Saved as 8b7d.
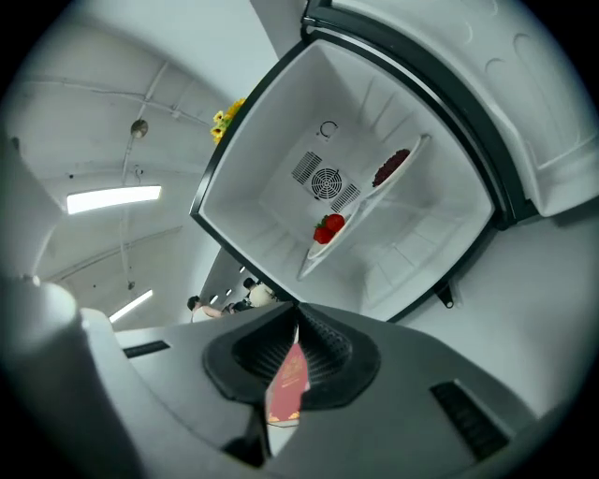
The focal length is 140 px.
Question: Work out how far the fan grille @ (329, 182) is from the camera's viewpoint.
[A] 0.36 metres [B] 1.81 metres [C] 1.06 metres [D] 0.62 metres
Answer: [A] 0.36 metres

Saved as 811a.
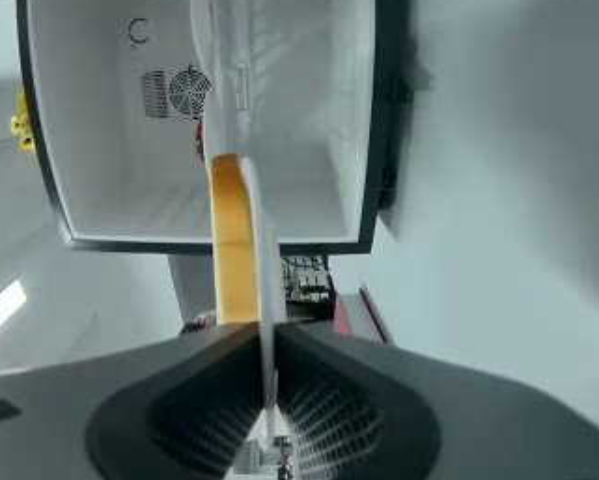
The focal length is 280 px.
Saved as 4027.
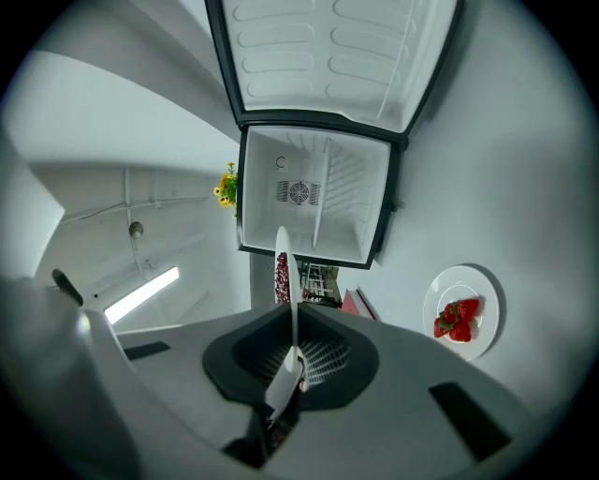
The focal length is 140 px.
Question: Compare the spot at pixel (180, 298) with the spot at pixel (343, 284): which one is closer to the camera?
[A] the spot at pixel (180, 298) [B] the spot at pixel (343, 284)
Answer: [B] the spot at pixel (343, 284)

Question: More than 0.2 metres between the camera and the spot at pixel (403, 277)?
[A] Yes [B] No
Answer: [A] Yes

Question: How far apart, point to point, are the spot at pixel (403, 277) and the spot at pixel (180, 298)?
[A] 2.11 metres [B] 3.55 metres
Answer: [B] 3.55 metres

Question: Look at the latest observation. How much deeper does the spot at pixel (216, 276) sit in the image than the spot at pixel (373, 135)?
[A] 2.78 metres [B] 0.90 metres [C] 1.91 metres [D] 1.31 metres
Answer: [A] 2.78 metres

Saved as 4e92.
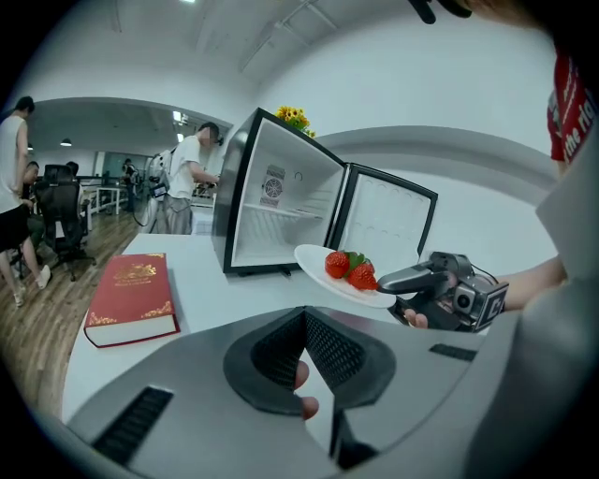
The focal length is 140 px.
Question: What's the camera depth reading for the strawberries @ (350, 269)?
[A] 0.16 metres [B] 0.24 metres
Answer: [A] 0.16 metres

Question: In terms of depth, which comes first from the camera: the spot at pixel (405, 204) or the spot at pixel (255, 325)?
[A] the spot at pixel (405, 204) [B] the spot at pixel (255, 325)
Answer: [B] the spot at pixel (255, 325)

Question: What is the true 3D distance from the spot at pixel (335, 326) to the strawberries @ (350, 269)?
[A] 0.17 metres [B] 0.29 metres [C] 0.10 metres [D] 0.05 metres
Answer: [C] 0.10 metres

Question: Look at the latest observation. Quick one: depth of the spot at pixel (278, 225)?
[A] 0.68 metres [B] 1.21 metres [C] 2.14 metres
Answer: [A] 0.68 metres

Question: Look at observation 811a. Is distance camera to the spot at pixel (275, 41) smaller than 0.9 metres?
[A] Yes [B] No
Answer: [A] Yes

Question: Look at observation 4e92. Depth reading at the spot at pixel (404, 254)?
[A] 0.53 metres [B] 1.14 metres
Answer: [A] 0.53 metres

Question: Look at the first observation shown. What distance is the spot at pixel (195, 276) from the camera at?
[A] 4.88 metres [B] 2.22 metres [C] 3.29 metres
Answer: [C] 3.29 metres

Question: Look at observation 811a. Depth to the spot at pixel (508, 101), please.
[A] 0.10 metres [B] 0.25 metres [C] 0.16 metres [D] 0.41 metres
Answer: [C] 0.16 metres

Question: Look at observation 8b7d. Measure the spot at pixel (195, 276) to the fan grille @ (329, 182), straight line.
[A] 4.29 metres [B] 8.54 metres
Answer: [A] 4.29 metres

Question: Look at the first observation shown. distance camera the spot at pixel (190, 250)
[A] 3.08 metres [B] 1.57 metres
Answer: [A] 3.08 metres

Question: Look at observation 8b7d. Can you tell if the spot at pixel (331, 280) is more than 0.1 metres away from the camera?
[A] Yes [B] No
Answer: [A] Yes

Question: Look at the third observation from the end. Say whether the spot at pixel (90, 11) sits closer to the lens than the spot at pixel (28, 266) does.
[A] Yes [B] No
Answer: [A] Yes

